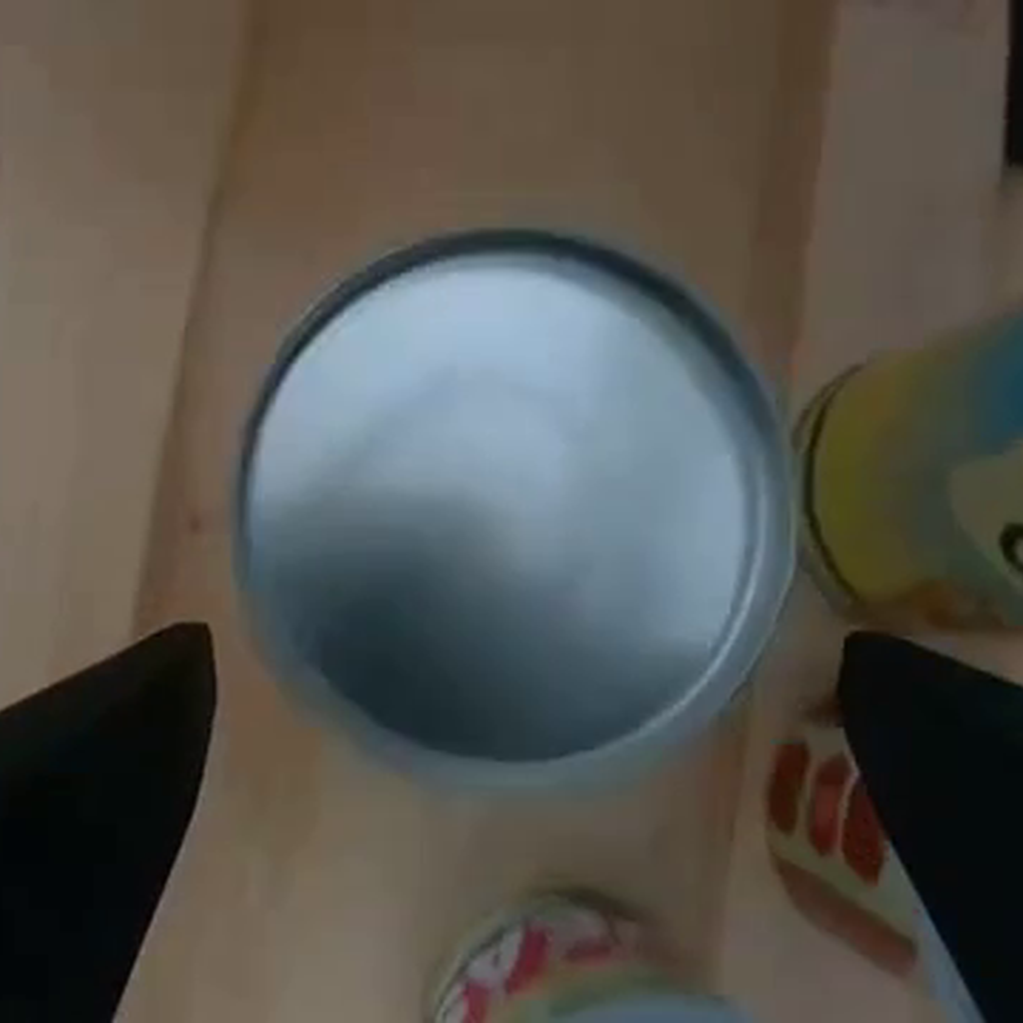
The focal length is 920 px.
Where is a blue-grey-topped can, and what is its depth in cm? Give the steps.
Location: (518, 481)
Endpoints: (514, 231), (514, 785)
Span in the image = 785 - 231 = 554 px
True span ≈ 7.2 cm
Depth = focal length · true span / span in the image = 920 · 7.2 / 554 = 12.0 cm
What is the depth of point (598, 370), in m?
0.123
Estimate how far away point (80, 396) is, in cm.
19.9
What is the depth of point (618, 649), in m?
0.121
